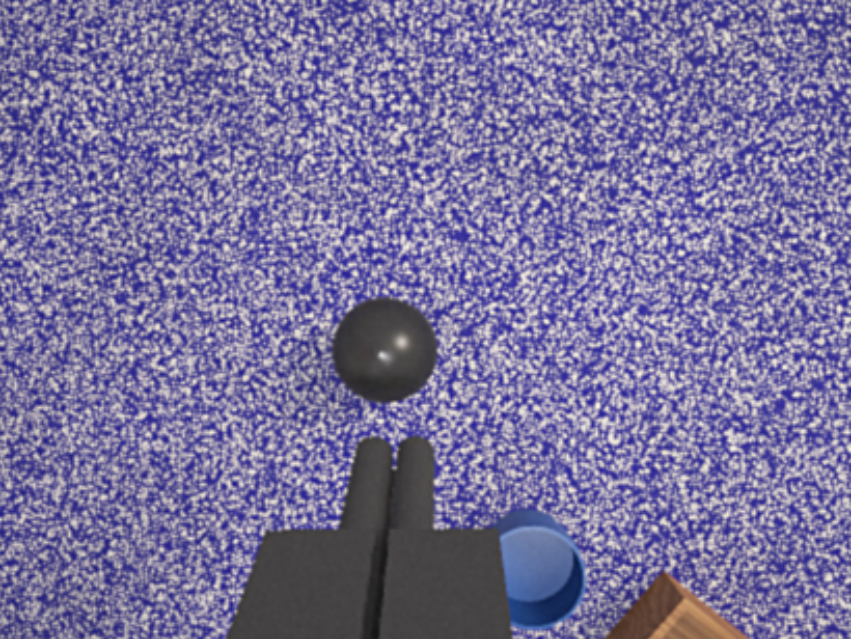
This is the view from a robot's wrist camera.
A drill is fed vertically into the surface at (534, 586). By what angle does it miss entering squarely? approximately 0 deg
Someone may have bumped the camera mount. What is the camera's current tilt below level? approximately 85 deg
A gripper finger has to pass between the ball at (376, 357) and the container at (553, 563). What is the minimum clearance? approximately 0.061 meters
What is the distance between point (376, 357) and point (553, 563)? approximately 0.111 meters
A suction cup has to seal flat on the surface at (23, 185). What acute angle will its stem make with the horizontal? approximately 90 deg
